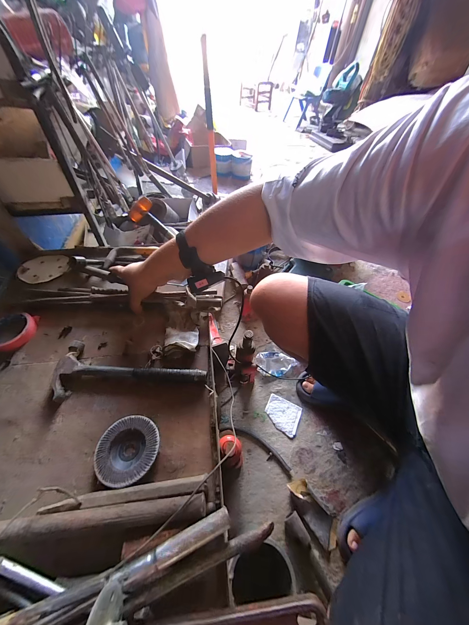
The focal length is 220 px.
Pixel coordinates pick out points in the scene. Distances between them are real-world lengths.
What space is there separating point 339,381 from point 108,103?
1.08m

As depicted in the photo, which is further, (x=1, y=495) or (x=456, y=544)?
(x=1, y=495)

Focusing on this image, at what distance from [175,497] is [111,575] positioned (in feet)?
0.29

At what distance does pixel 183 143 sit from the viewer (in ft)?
6.38

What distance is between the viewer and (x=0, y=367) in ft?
1.43

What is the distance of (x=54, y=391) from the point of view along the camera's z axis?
389 mm

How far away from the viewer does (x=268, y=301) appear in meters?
0.50

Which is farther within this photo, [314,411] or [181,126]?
[181,126]

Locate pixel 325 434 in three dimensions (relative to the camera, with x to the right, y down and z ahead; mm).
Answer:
(288, 385, 688)

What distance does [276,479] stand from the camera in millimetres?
612

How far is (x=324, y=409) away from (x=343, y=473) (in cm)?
17.3

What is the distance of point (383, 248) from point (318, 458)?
25.62 inches

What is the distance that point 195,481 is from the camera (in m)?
0.32

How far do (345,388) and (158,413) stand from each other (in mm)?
395

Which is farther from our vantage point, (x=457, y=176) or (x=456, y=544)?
(x=456, y=544)

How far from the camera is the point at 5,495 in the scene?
321 millimetres

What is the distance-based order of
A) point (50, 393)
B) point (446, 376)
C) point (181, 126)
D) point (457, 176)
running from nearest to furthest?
point (457, 176) → point (446, 376) → point (50, 393) → point (181, 126)

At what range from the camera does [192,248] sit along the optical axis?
14.93 inches

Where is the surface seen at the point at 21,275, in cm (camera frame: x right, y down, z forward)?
(-56.8, -9.9, 57.9)

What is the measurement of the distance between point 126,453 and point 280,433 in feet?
1.60

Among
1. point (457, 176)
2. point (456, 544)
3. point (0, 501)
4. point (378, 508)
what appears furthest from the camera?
point (378, 508)

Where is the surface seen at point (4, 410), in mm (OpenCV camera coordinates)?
(-405, 173, 383)

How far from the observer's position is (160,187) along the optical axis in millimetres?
1254
